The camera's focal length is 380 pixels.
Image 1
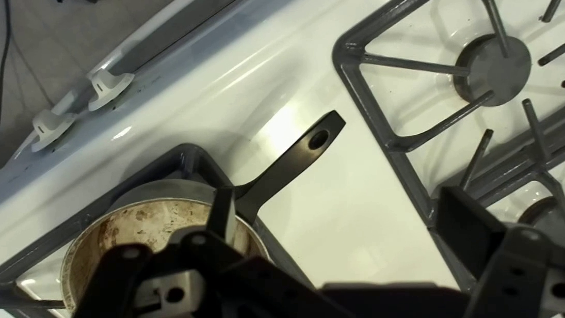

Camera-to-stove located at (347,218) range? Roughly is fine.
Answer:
~16 inches.
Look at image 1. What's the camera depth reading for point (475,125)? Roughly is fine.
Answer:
~16 inches.
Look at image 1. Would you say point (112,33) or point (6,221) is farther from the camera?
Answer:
Point (112,33).
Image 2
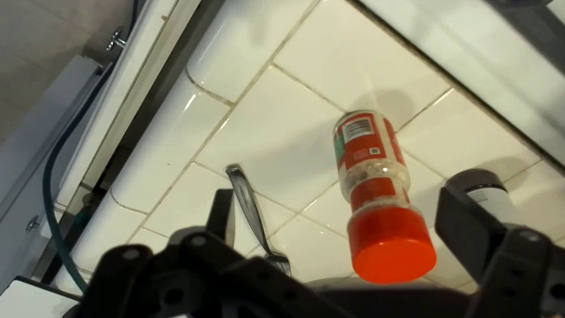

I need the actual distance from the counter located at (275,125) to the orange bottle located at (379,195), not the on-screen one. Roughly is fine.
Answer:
~4 inches.
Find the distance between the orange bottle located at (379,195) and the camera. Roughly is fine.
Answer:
~8 inches.
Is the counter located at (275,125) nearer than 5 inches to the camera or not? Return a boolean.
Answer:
False
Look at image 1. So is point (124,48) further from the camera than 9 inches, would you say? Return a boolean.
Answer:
True
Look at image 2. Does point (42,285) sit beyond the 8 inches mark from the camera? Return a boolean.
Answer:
True
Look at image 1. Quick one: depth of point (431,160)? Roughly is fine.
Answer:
~16 inches.
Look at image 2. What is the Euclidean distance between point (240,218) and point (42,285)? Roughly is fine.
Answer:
~10 inches.
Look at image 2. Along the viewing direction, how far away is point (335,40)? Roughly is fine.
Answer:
~10 inches.
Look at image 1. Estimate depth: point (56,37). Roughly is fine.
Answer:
~44 inches.
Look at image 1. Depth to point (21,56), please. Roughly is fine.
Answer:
~44 inches.
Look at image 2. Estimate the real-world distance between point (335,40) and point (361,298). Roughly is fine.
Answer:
~8 inches.
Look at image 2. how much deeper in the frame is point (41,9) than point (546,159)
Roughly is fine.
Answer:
~33 inches.
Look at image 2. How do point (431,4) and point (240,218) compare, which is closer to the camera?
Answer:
Point (431,4).
